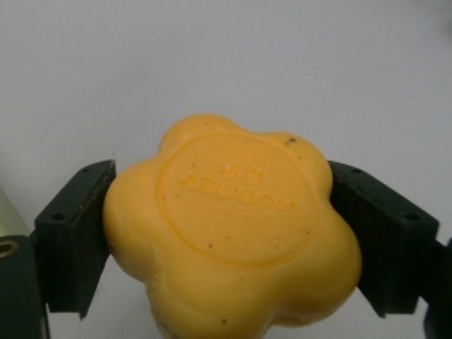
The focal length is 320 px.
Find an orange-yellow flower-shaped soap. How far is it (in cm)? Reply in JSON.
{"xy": [228, 233], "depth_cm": 6.6}
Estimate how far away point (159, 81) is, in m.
0.221
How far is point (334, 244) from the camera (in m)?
0.068
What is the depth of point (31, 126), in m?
0.207
